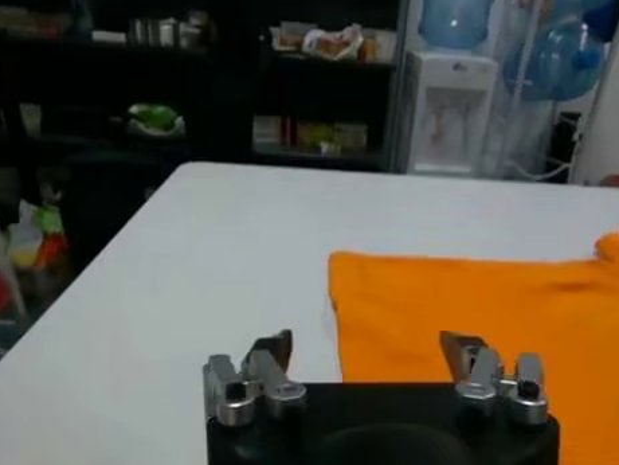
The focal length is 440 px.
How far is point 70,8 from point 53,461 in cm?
189.2

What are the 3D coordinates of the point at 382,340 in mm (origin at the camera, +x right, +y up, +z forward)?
(60, -89, 360)

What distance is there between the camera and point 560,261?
0.478 meters

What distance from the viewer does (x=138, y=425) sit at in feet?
0.952

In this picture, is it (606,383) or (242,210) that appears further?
(242,210)

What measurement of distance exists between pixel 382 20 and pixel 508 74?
57.9cm

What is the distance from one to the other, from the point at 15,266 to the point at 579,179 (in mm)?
2483

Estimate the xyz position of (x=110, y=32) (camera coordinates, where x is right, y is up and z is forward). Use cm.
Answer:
(-75.0, 75.5, 173.6)

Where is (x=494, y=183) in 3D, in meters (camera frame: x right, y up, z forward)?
(0.302, 0.080, 0.697)

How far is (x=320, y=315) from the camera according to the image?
0.392 metres

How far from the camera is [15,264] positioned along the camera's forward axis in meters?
1.560

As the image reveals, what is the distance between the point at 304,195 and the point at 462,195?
0.240 metres

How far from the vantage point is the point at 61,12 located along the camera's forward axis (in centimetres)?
181.6

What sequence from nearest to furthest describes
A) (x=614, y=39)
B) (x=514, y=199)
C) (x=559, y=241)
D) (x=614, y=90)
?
(x=559, y=241) < (x=514, y=199) < (x=614, y=39) < (x=614, y=90)

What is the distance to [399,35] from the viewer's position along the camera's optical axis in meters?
1.674

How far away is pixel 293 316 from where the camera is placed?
39.0 centimetres

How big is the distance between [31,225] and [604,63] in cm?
224.3

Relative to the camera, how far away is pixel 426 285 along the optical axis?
434mm

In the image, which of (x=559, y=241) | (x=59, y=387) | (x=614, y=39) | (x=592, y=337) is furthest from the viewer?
(x=614, y=39)

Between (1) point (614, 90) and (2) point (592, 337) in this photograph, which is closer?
(2) point (592, 337)

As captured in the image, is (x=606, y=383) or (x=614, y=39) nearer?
(x=606, y=383)

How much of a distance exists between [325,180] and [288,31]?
1.314 m

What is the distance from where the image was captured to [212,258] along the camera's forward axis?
471 mm
